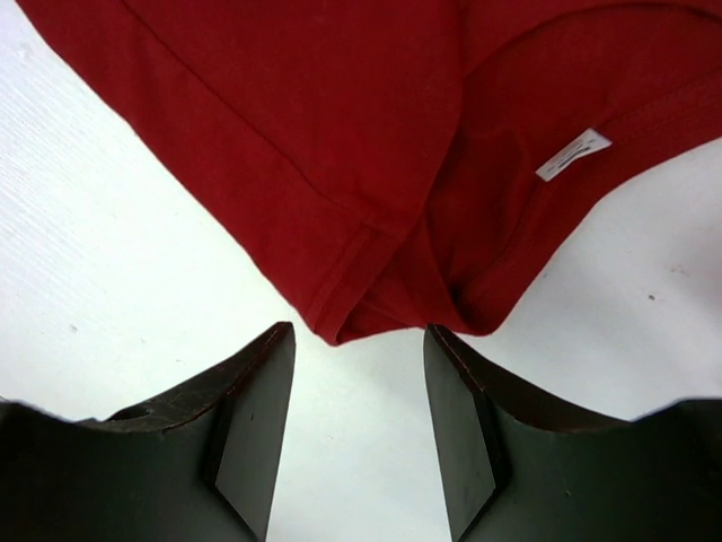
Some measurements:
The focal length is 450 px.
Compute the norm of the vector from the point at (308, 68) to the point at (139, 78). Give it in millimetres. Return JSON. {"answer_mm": 74}
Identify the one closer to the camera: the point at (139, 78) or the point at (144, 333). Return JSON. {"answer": "point at (139, 78)"}
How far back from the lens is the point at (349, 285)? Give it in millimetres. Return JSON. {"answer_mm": 189}
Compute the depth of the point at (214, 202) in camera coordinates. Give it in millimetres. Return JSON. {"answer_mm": 200}
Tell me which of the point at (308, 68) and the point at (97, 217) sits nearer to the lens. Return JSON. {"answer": "point at (308, 68)"}
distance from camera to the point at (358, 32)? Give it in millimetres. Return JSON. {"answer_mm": 165}
